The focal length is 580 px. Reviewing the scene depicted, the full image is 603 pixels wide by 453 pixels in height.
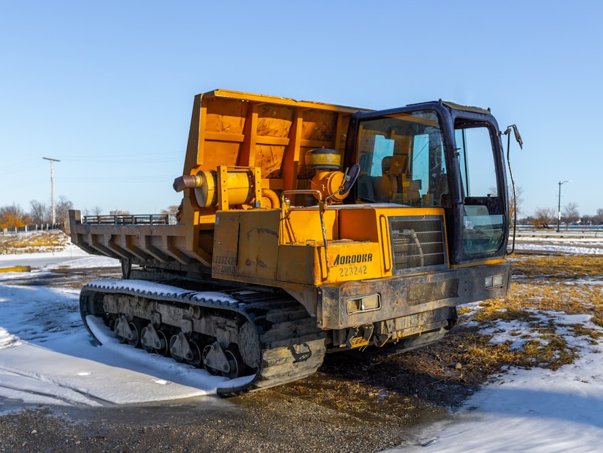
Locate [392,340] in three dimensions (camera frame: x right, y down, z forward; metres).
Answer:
(0.99, 1.24, 6.29)

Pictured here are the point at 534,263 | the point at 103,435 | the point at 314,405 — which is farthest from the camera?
the point at 534,263

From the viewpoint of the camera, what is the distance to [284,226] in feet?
16.6

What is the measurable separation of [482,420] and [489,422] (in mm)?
91

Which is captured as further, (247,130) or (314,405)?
(247,130)

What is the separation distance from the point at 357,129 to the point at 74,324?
5713 millimetres

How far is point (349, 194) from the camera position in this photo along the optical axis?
21.8ft

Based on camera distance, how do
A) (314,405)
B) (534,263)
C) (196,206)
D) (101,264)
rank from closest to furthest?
(314,405) < (196,206) < (534,263) < (101,264)

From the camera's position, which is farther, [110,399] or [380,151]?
[380,151]

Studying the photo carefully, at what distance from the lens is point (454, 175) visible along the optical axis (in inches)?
230

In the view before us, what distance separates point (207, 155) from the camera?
6.27 meters

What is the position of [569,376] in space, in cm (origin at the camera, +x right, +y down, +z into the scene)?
(258, 144, 558)

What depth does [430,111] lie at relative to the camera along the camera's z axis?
5.98m

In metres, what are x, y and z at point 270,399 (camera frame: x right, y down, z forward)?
(-0.29, 1.62, 5.41)

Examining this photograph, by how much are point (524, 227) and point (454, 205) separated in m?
62.4

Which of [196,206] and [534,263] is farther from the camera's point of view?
[534,263]

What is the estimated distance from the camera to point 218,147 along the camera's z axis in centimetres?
634

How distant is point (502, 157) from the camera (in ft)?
20.9

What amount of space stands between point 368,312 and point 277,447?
4.46 ft

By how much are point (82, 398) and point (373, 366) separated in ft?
10.2

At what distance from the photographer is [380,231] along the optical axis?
17.0 ft

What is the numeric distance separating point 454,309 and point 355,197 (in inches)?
70.8

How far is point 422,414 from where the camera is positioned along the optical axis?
4.95 m
